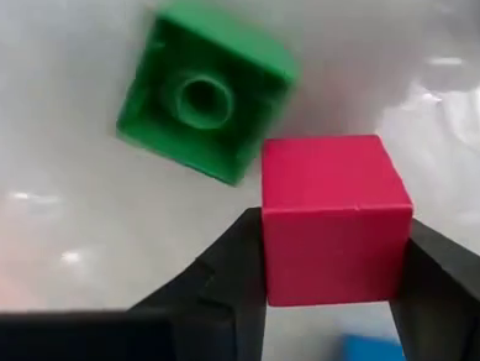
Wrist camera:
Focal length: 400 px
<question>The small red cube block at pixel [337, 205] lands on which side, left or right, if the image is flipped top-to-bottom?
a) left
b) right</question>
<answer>b</answer>
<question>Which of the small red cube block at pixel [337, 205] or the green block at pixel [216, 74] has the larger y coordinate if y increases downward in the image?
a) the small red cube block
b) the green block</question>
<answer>a</answer>
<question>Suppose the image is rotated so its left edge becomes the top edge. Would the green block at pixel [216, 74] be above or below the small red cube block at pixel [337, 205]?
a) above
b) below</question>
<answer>a</answer>
